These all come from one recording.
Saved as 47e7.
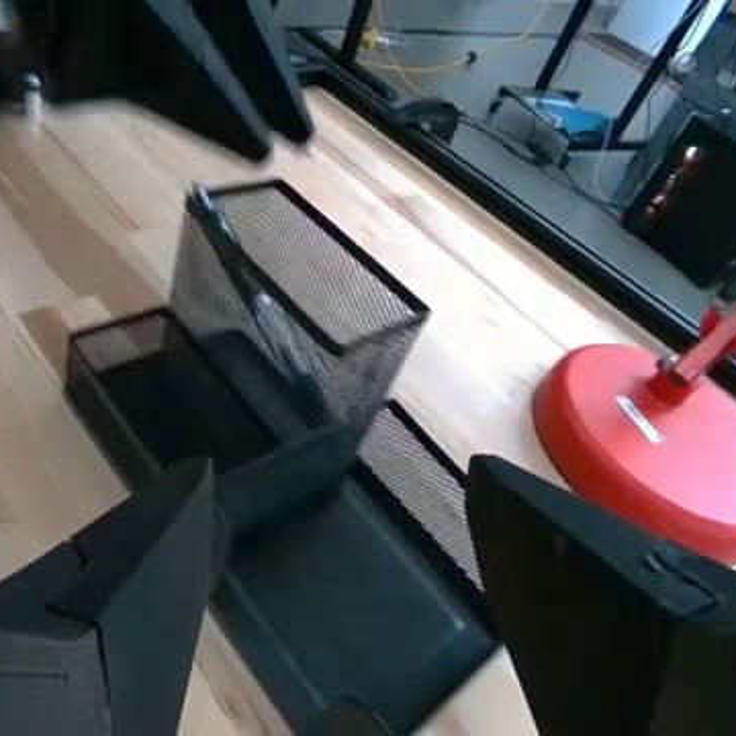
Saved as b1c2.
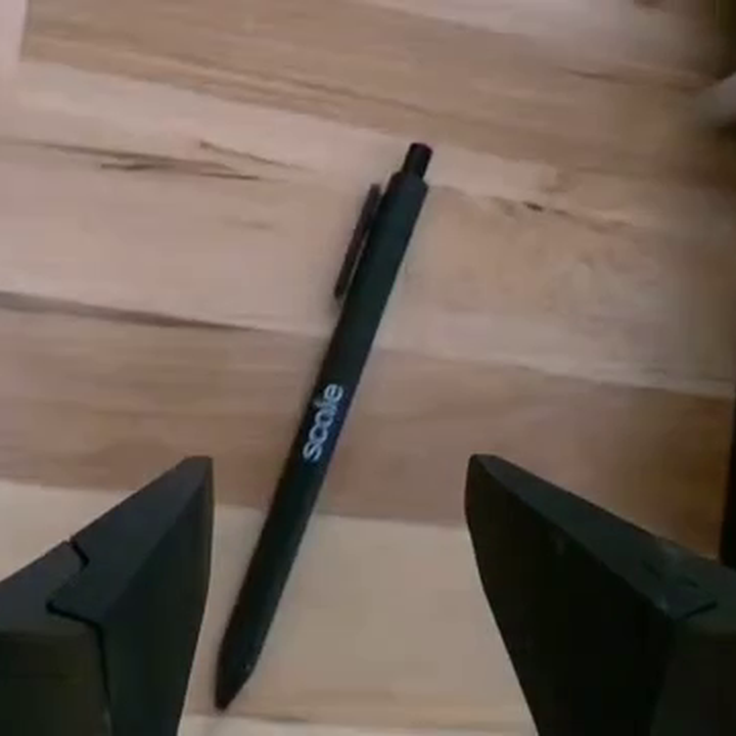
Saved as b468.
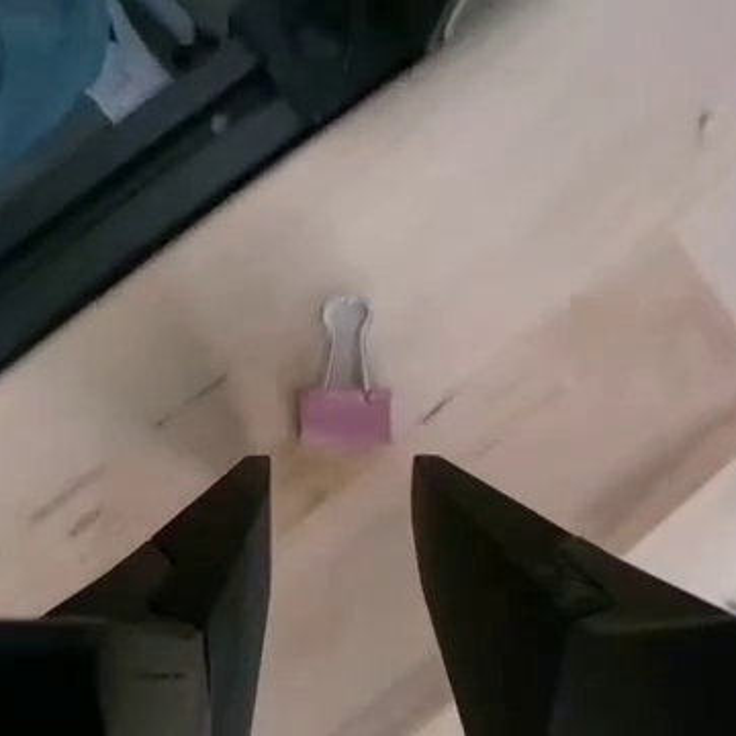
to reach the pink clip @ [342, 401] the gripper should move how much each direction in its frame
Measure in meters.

0.001 to the left, 0.011 up, 0.008 forward

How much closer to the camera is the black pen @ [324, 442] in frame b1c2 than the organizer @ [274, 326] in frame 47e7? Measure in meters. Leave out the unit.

0.098

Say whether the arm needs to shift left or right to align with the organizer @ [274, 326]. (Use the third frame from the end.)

left

